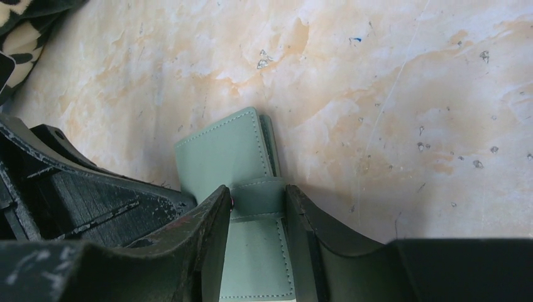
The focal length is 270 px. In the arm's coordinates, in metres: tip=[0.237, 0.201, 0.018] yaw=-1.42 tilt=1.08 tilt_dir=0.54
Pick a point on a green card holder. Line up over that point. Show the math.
Green card holder: at (226, 154)
Where the gripper would land: (259, 190)
Offset right in the image ≈ -0.023 m
Offset up in the image ≈ 0.021 m
Image right, in the arm's axes = (cos(yaw), sin(yaw)) = (cos(-1.42), sin(-1.42)) = (0.150, -0.989)
Image up, in the arm's axes = (-sin(yaw), cos(yaw)) = (0.989, 0.150)
Move = offset right × image right + offset up × image up = -0.023 × (0.150, -0.989) + 0.021 × (0.989, 0.150) = (0.017, 0.026) m
Goal = tip + move = (0.237, 0.201) + (0.017, 0.026) = (0.254, 0.227) m
Length of the move = √(0.017² + 0.026²) = 0.031 m
Already lined up (within 0.02 m)? 0.031 ≥ 0.02, so no
